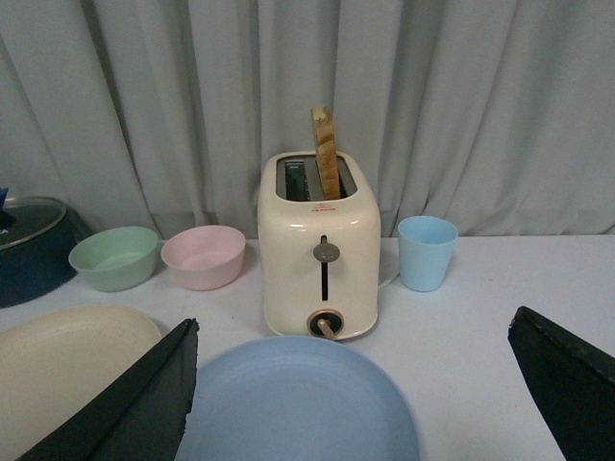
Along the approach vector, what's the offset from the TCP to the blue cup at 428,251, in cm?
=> About 32 centimeters
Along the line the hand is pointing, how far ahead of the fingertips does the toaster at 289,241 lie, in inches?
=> About 9 inches
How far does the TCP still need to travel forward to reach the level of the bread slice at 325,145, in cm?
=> About 33 centimeters
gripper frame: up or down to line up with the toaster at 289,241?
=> Down
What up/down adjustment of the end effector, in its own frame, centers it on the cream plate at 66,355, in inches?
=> 10 inches down
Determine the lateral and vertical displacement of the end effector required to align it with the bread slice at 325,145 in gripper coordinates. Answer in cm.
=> 1 centimeter to the right; 5 centimeters down
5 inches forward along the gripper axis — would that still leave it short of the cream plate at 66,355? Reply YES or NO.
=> YES
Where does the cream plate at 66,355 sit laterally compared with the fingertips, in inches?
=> 11 inches to the left
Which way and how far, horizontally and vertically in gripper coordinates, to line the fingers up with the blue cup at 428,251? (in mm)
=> 139 millimeters to the right, 184 millimeters down
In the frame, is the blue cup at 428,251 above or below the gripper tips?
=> Above
